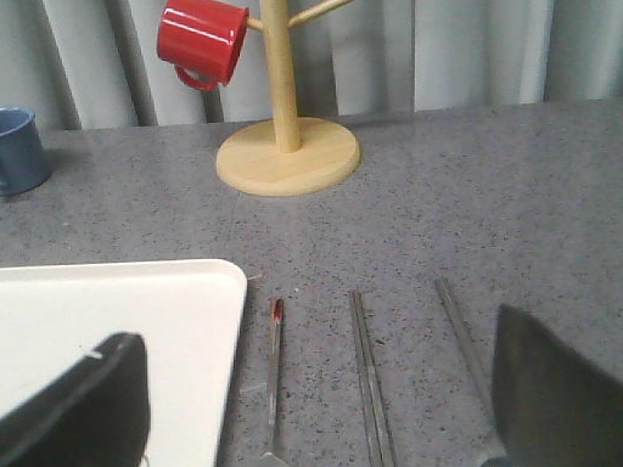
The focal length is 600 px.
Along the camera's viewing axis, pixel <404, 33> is 646 mm out.
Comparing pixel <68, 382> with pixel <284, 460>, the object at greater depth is pixel <284, 460>.
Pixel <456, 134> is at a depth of 629 mm.
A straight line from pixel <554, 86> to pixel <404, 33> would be 186 mm long.
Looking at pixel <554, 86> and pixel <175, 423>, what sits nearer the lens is pixel <175, 423>.
